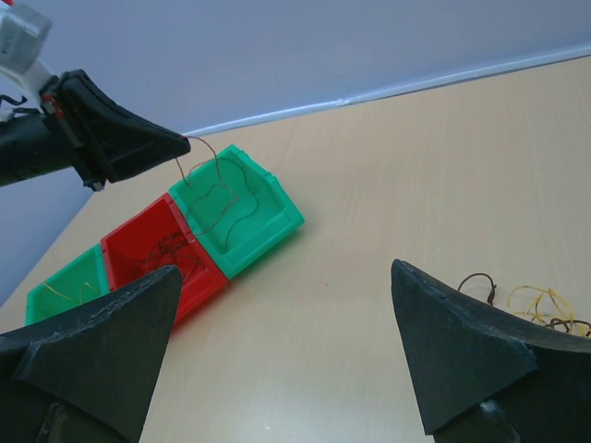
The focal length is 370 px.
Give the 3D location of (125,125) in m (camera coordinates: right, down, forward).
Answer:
(-0.158, -0.091, 0.333)

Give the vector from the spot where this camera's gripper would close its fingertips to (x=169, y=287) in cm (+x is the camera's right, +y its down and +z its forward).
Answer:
(-4.2, 0.4, -1.4)

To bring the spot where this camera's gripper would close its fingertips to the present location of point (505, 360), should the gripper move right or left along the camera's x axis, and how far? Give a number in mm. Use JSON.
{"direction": "right", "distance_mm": 44}

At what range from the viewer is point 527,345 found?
6.4 centimetres

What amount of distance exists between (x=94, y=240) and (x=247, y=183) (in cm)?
34.2

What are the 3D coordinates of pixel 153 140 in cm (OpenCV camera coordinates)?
(-13.9, -8.1, 35.3)

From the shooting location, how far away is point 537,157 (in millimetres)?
414

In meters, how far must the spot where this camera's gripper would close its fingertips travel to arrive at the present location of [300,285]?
0.285

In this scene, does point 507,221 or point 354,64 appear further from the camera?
point 354,64

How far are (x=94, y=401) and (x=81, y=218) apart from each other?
81.0 cm

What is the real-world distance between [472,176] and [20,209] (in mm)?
850

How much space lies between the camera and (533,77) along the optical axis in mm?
506

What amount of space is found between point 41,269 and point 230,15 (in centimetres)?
59.7

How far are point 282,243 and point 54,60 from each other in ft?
2.461

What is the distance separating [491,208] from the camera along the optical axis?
39.5 cm

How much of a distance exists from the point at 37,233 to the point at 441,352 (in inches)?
35.72

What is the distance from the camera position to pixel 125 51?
0.748 m

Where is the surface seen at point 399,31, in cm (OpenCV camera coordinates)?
(15.9, -30.0, 56.3)

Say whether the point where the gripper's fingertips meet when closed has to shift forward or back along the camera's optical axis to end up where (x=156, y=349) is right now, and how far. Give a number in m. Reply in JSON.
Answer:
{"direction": "back", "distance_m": 0.026}

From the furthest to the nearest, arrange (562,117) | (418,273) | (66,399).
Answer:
(562,117), (418,273), (66,399)

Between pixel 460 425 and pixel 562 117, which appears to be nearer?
pixel 460 425

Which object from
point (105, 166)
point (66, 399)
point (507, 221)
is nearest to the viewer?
point (66, 399)

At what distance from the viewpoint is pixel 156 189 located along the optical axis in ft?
2.389

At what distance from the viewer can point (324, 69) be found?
0.652 metres

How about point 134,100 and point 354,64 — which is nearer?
point 354,64

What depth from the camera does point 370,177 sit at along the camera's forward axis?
502mm

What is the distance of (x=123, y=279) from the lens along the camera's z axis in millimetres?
481
